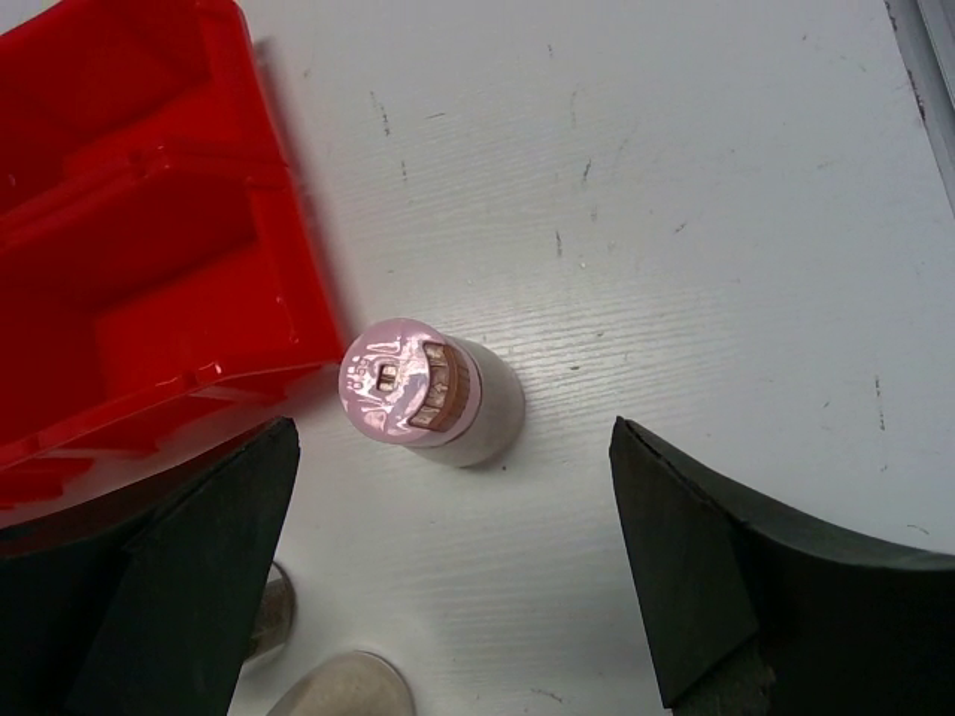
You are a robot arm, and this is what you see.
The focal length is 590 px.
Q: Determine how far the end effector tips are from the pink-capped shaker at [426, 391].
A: 2.4 inches
